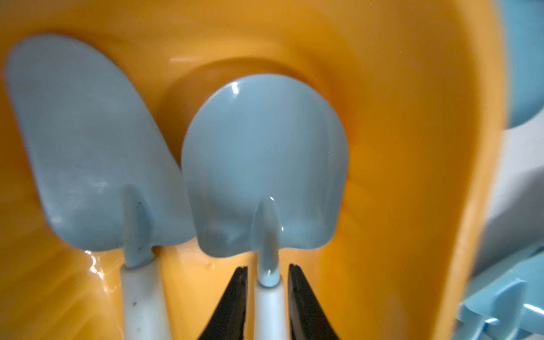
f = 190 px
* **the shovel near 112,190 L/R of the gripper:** Left.
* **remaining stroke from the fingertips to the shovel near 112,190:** 12 mm.
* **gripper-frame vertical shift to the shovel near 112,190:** Up: 39 mm.
